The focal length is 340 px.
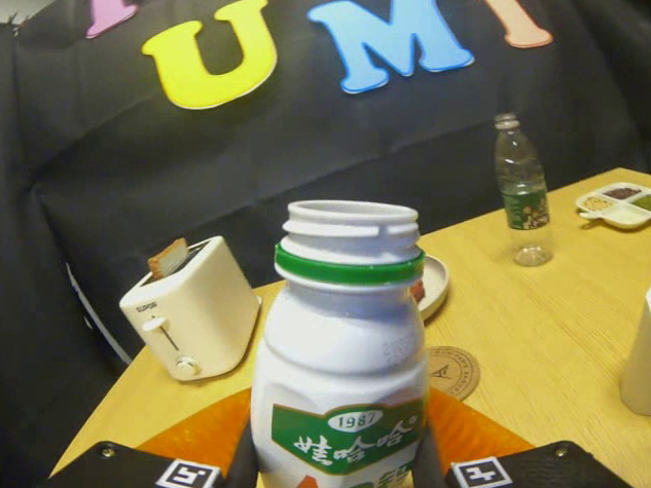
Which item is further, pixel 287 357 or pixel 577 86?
pixel 577 86

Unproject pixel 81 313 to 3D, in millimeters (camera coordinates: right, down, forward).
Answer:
(-653, 207, 710)

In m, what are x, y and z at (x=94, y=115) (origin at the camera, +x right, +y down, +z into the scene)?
(-0.555, -0.353, 0.608)

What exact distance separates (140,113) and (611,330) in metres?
0.898

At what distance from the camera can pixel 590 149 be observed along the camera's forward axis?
0.656m

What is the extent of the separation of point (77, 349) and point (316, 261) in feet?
2.979

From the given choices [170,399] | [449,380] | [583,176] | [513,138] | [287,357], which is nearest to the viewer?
[287,357]

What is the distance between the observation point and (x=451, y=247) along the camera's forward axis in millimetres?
528

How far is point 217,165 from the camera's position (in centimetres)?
66.4

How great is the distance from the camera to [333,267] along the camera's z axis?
80mm

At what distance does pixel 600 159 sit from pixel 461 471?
98.7 cm

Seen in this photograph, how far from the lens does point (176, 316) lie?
1.208ft

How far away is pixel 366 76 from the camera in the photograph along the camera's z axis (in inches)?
24.50

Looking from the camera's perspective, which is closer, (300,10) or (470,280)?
(470,280)

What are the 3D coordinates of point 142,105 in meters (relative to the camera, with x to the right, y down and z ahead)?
(-0.412, -0.355, 0.613)

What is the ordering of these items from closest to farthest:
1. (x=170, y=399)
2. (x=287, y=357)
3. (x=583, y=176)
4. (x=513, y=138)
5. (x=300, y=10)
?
(x=287, y=357)
(x=513, y=138)
(x=170, y=399)
(x=300, y=10)
(x=583, y=176)

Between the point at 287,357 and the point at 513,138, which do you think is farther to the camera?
the point at 513,138

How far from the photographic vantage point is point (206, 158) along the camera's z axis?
25.93 inches

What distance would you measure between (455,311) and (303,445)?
322mm

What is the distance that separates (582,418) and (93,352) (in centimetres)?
99.1

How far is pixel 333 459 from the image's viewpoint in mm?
80

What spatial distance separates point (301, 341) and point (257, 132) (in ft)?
2.129

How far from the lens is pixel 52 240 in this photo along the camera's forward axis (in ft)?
2.211
